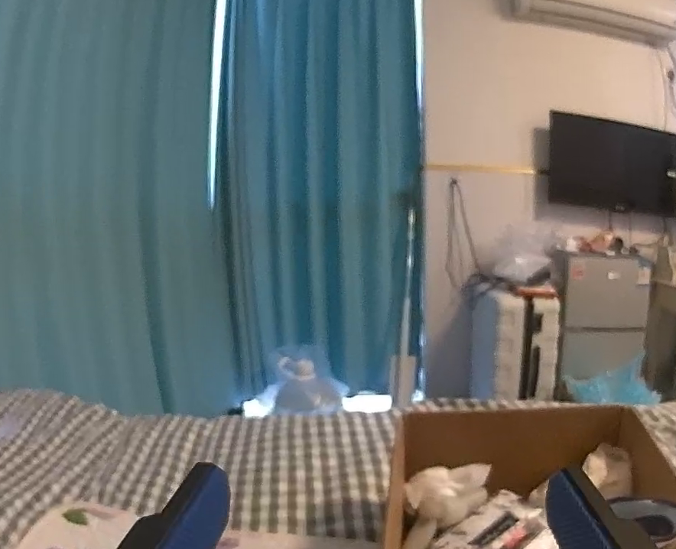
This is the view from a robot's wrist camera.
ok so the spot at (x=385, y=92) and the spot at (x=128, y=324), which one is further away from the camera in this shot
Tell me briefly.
I'd go with the spot at (x=385, y=92).
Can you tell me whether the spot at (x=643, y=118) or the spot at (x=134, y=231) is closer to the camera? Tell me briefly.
Looks like the spot at (x=134, y=231).
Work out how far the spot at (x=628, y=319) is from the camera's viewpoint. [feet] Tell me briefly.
It's roughly 5.4 feet from the lens.
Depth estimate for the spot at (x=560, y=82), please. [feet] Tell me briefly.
Looks like 6.3 feet.
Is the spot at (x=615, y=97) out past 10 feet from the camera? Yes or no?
no
